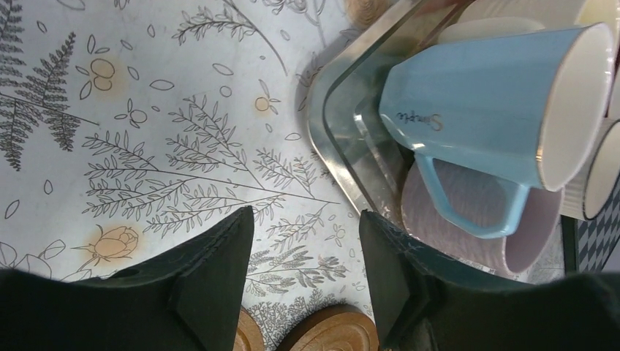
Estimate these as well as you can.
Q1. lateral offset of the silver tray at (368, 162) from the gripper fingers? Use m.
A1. 0.046 m to the right

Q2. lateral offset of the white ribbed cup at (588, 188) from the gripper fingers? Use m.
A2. 0.220 m to the right

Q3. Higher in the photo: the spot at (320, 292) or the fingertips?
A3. the fingertips

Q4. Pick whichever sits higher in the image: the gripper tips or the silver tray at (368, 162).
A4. the silver tray at (368, 162)

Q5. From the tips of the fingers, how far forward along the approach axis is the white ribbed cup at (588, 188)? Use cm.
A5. around 7.0 cm

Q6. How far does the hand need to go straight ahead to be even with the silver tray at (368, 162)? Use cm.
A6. around 8.4 cm

